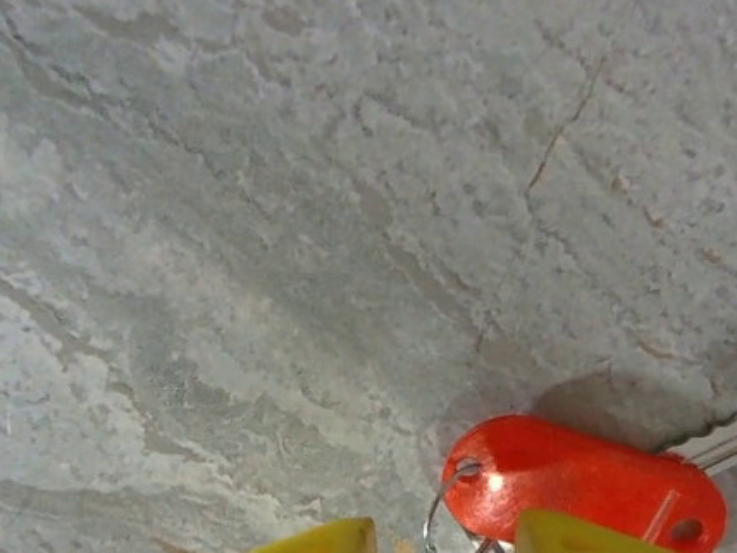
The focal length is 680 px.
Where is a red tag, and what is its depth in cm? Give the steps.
Location: (538, 464)
Endpoints: (443, 472), (721, 495)
Span in the image = √((721 - 443)² + (495 - 472)²) = 279 px
Physical span ≈ 4.5 cm
Distance = focal length · physical span / span in the image = 680 · 4.5 / 279 = 11.0 cm
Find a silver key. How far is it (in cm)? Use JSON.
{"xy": [734, 441], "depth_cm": 11.0}
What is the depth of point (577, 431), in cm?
10.9
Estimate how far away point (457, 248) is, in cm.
10.0
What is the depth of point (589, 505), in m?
0.106
